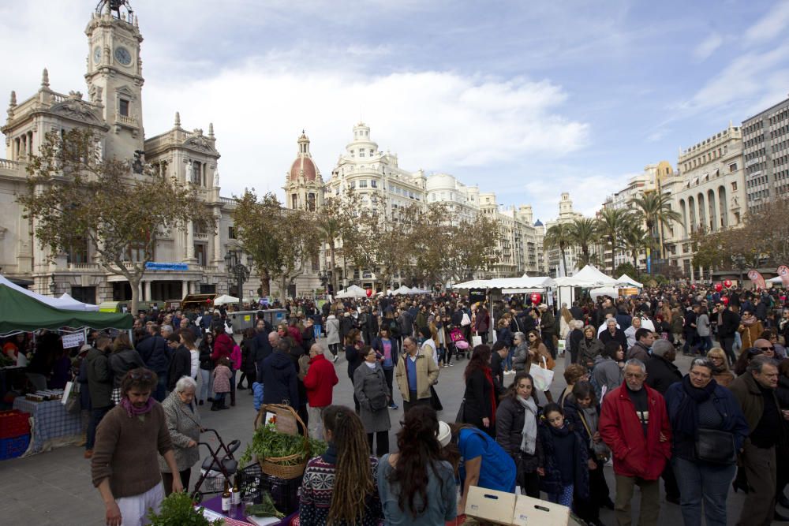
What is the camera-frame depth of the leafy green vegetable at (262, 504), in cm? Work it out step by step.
Opposite edges: (246, 512), (284, 514)
Actual span across the view ≈ 29.4 cm
Span in the image = √((284 - 246)² + (514 - 512)²) = 38 px
Focal length ≈ 480 px
Depth = focal length · actual span / span in the image = 480 · 29.4 / 38 = 371.4 cm
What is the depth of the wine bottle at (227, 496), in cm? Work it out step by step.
Opposite edges: (227, 479), (226, 513)
Actual span across the view ≈ 27.0 cm
Span in the image = √((227 - 226)² + (513 - 479)²) = 34 px
Depth = focal length · actual span / span in the image = 480 · 27.0 / 34 = 381.2 cm
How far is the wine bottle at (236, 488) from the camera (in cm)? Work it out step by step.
Opposite edges: (236, 474), (236, 506)
Actual span across the view ≈ 25.0 cm
Span in the image = 506 - 474 = 32 px
Depth = focal length · actual span / span in the image = 480 · 25.0 / 32 = 375.0 cm
